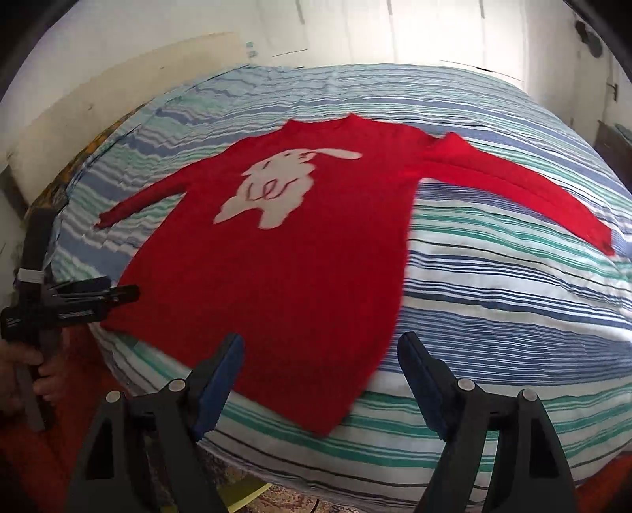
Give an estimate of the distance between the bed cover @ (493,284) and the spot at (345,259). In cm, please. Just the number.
13.1

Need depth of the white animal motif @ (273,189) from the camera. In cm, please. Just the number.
30.5

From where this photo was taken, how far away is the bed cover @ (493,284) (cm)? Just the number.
16.3

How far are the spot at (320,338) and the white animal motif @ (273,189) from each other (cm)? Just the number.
21.7

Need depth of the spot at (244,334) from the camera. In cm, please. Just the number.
17.9

